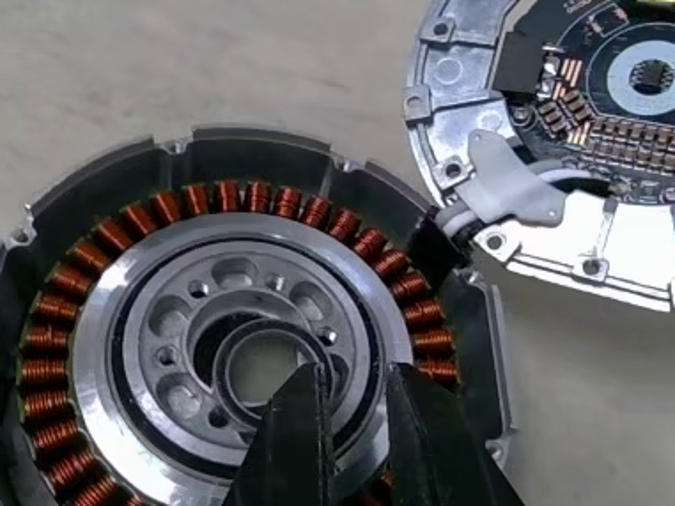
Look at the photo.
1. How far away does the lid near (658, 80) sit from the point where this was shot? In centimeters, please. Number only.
11.0
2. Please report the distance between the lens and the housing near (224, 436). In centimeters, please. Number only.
9.7
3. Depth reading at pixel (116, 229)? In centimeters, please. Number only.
10.8
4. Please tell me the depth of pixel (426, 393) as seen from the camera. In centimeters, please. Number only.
8.5
